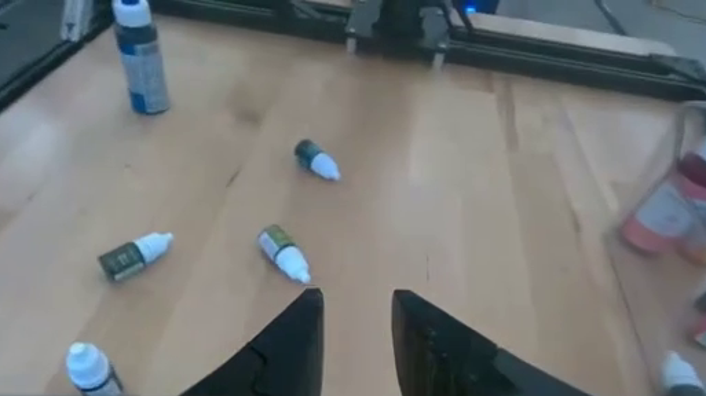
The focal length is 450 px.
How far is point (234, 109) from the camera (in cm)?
43.4
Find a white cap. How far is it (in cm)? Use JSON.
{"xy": [88, 369], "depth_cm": 20.9}
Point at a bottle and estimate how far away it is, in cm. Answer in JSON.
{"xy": [134, 28], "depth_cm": 36.1}
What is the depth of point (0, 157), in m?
0.36
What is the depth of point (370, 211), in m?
0.35
